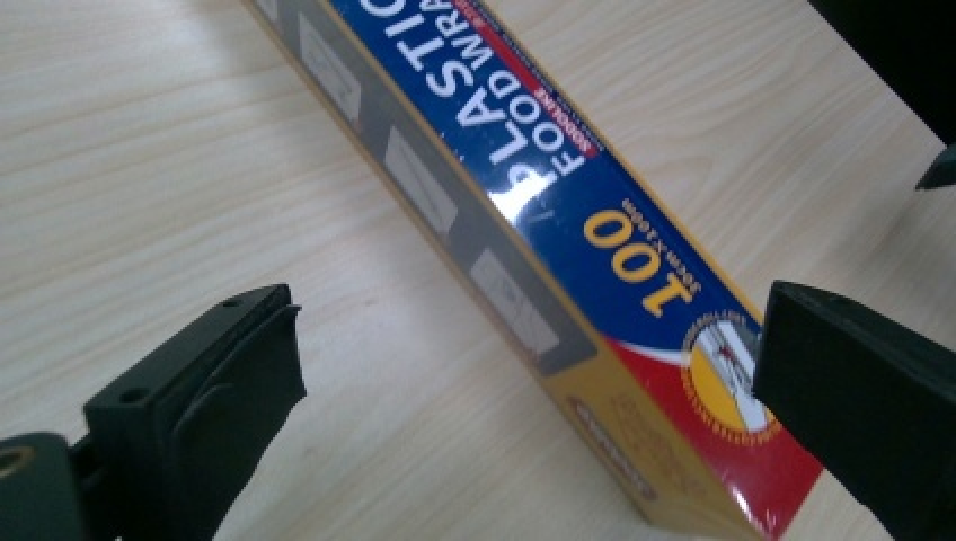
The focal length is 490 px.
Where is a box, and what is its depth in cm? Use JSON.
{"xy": [542, 260], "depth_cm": 13.5}
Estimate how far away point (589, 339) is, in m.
0.135
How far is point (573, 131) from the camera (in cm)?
15.3
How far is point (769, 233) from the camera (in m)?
0.244
